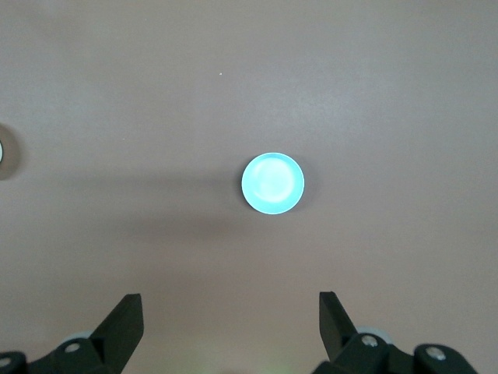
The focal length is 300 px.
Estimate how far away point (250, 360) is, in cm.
69.6
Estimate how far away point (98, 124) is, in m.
0.618
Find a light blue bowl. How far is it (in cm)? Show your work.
Pixel: (272, 177)
Edge pixels: (241, 183), (303, 183)
Size in the image = 303 - 241 = 62 px
Physical size ~ 12.5 cm
Distance from the camera = focal length * physical size / size in the image = 300 * 12.5 / 62 = 60.5 cm
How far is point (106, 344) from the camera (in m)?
0.115
